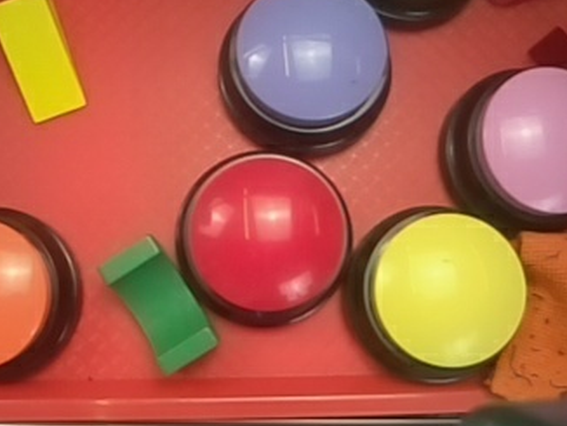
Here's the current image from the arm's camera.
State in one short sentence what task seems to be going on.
The robot or gripper seems to be interacting with items in a tray, perhaps to press or pick one up.
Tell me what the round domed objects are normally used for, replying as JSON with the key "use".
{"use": "being pressed by hand to trigger a response such as a sound or light"}
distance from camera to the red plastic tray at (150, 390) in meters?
0.273 m
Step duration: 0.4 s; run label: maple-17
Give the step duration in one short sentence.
The step duration is 0.4 s.
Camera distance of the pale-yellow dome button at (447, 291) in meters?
0.264 m
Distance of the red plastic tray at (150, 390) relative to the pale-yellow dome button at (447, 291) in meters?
0.150 m
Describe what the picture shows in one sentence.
Several colourful round objects with black bases sit on a red surface alongside a few small items, including a green curved block.
